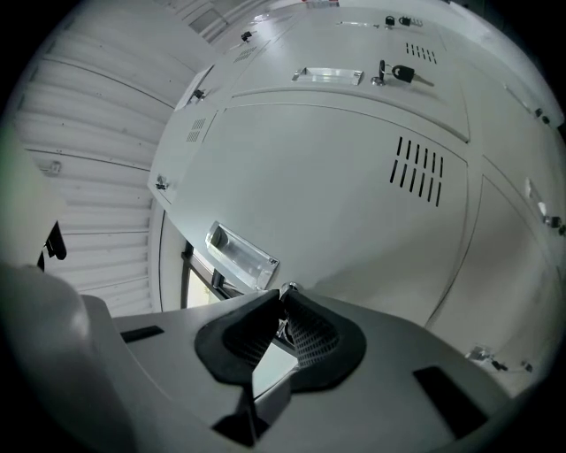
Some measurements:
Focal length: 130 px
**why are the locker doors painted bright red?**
they aren't red, they're a pale grey or white.

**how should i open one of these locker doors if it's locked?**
turn the key in its lock first, then pull gently on the recessed handle.

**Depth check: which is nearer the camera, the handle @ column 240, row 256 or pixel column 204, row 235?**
the handle @ column 240, row 256

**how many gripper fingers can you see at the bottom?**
there are two gripper fingers.

